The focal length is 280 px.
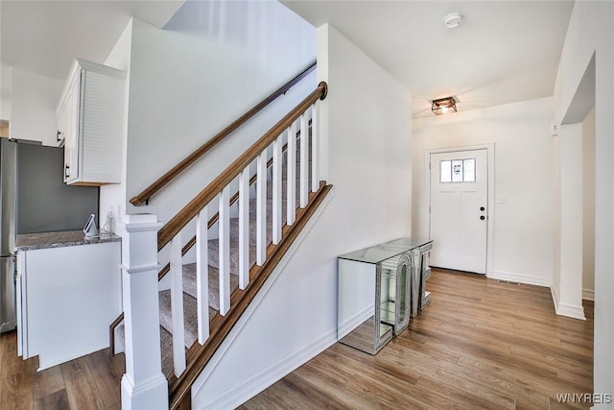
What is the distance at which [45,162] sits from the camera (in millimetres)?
2586

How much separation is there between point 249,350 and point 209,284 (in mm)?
509

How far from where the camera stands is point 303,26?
3.49 metres

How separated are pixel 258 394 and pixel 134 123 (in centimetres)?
207

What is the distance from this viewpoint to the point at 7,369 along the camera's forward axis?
1964 mm

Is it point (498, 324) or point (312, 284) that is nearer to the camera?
point (312, 284)

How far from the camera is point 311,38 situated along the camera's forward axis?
11.8 feet

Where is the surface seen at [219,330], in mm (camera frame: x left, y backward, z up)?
(470, -1521, -673)

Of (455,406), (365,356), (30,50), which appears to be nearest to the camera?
(455,406)

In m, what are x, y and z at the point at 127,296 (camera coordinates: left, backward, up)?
(0.78, -1.23, -0.40)

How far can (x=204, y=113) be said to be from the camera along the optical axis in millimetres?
2520

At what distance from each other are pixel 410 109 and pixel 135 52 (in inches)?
120

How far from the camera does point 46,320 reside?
6.61ft

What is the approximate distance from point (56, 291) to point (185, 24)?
91.0 inches

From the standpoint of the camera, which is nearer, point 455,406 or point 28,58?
point 455,406

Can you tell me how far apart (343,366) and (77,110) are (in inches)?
107

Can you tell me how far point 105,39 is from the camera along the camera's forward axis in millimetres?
2357

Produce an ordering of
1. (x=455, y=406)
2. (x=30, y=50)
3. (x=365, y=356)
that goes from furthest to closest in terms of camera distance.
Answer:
(x=30, y=50) > (x=365, y=356) > (x=455, y=406)

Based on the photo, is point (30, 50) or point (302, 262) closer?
point (302, 262)

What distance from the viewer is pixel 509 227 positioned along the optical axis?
13.1 feet

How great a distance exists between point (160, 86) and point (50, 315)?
187 centimetres

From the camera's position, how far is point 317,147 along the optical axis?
228 cm

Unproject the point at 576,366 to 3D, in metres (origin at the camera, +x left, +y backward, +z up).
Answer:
(-1.89, -1.99, -1.13)
